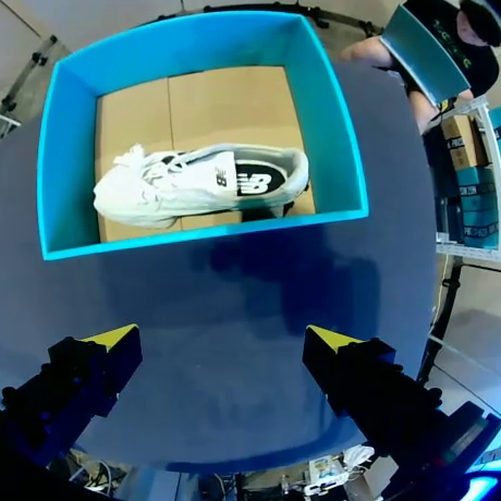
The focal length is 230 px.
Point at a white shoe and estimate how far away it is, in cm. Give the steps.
Pixel: (197, 185)
Edge pixels: (200, 148), (200, 215)
Apparent size = 215 - 148 = 67 px
True size ≈ 7.6 cm
Distance = focal length × true size / apparent size = 230 × 7.6 / 67 = 26.1 cm
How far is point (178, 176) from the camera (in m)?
0.25
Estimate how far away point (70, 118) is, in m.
0.25
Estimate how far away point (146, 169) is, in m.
0.25
